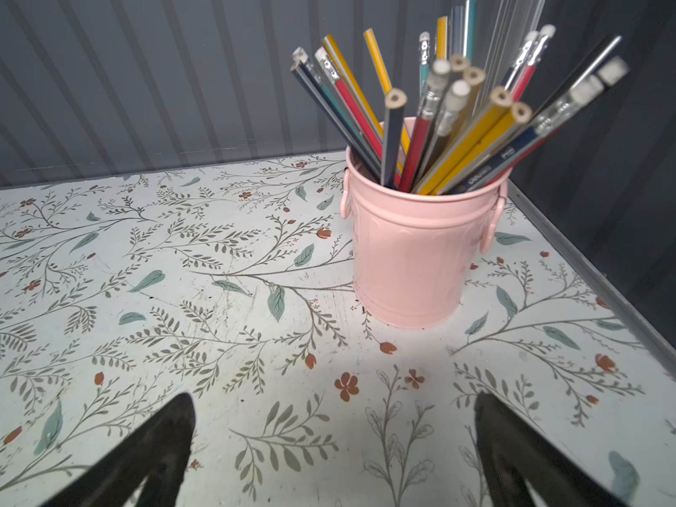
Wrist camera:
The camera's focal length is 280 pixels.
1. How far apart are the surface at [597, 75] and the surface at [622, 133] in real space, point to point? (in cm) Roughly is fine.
24
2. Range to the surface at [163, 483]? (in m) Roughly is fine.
0.08
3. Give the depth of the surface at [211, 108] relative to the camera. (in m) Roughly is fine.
0.41
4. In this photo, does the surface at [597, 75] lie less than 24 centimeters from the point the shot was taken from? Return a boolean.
true
